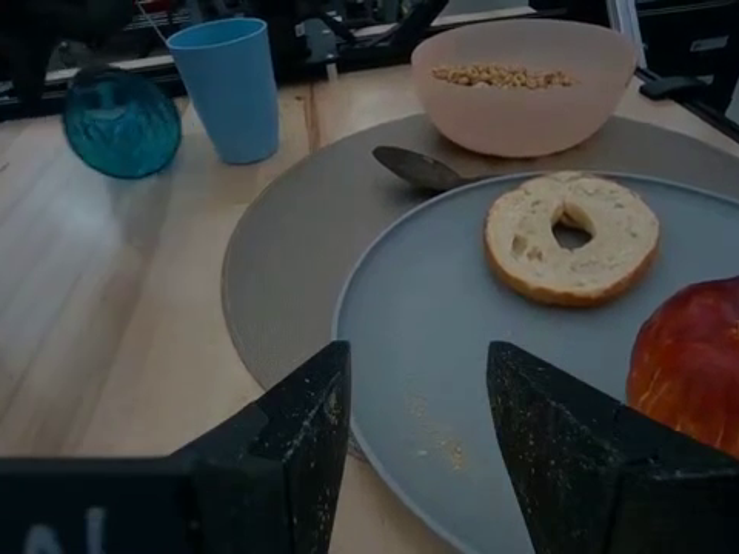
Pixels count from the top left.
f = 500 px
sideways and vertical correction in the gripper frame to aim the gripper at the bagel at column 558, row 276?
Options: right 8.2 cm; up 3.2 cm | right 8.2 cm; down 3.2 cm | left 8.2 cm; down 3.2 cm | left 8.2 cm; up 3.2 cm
right 8.2 cm; down 3.2 cm
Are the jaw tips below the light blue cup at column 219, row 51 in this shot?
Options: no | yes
yes
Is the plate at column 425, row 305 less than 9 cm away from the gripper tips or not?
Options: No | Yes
No
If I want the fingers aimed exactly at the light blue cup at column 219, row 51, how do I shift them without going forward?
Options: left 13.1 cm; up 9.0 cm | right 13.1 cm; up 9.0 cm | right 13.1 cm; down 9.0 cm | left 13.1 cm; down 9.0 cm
left 13.1 cm; up 9.0 cm
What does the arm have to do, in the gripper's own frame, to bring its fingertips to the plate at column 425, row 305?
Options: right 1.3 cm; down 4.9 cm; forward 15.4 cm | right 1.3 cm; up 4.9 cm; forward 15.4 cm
right 1.3 cm; down 4.9 cm; forward 15.4 cm
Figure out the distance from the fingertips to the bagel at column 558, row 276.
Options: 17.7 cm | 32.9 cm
17.7 cm
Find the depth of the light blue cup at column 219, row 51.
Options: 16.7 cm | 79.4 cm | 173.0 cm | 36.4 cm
36.4 cm
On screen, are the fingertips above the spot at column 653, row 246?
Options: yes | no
no
